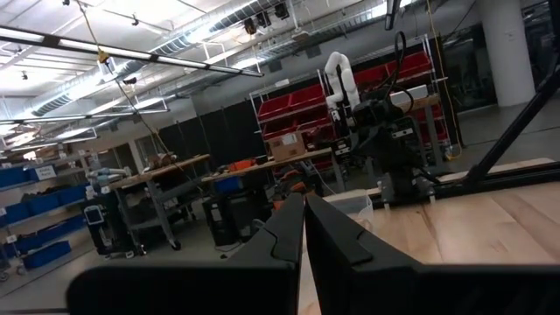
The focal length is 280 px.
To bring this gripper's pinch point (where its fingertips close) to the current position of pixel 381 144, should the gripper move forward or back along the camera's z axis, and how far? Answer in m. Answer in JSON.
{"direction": "forward", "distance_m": 0.450}

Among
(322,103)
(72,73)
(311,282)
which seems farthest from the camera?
(72,73)

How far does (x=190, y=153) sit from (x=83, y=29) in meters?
2.18

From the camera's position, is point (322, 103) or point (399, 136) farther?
point (322, 103)

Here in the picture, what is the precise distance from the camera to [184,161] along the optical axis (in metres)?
4.02

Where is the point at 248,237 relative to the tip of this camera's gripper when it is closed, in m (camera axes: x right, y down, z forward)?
(-0.397, 0.866, 3.134)

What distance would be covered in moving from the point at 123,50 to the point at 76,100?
7.966 feet

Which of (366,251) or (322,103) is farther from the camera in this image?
(322,103)

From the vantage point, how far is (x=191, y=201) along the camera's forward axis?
3965mm

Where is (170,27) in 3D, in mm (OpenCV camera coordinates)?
(-1558, -1852, 3924)

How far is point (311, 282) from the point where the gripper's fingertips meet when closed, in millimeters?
437

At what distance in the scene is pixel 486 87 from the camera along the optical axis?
4735 mm

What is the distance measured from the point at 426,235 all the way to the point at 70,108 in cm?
612.3

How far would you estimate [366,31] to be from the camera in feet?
15.86

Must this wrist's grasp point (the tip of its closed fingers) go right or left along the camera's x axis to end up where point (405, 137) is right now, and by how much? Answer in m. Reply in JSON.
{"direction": "right", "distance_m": 0.242}

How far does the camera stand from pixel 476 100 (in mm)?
4775

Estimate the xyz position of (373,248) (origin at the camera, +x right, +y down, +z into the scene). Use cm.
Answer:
(2.1, 2.0, 6.5)

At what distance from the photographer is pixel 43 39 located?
260.2cm

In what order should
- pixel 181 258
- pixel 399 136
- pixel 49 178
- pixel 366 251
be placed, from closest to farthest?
pixel 366 251 < pixel 399 136 < pixel 181 258 < pixel 49 178

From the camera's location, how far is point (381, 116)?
1.962 ft

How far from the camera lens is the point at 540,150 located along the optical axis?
3.04 m

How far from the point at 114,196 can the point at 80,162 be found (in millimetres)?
1989

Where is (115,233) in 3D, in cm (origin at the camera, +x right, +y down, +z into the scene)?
(-218.6, 95.6, 368.4)

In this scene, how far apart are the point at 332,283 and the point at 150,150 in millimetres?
5511

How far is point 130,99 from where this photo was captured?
4897 millimetres

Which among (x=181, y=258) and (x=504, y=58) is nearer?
(x=181, y=258)

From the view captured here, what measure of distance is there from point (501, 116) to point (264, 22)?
4.06 meters
